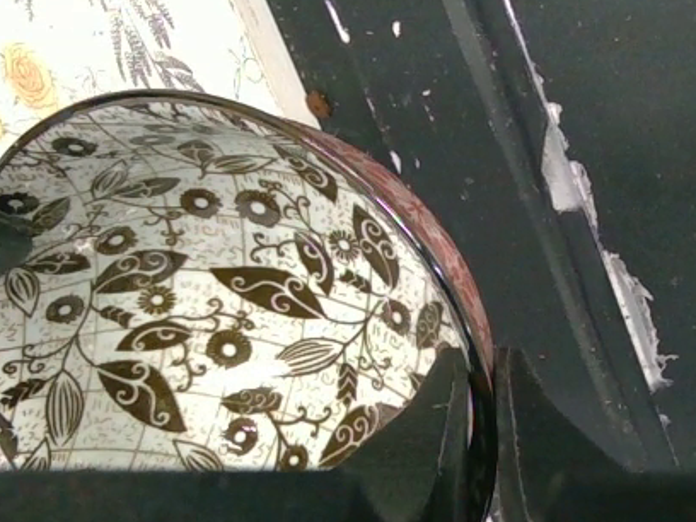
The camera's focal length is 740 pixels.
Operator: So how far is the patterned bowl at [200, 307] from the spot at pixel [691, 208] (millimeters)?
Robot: around 137 mm
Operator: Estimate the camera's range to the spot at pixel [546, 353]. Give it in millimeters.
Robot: around 246 mm
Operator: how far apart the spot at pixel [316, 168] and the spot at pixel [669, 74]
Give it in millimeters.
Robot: around 102 mm
